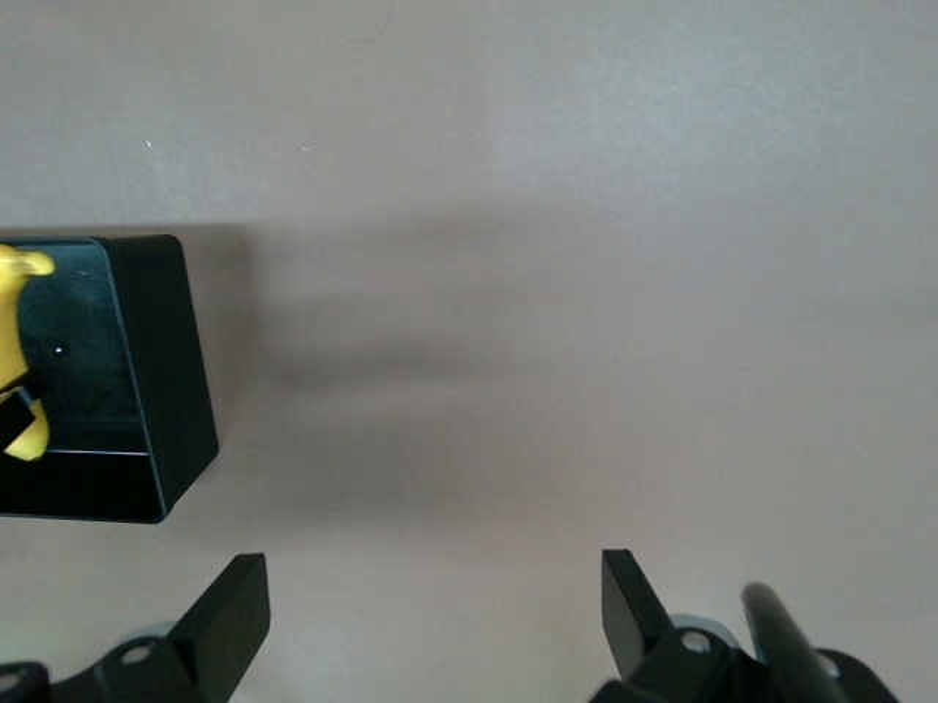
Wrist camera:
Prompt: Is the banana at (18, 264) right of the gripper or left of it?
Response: I'd say left.

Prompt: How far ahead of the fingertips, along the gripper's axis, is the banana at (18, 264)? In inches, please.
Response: About 10.8 inches along the axis.

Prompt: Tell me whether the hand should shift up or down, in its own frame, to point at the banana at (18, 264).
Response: It's up in the gripper's frame.

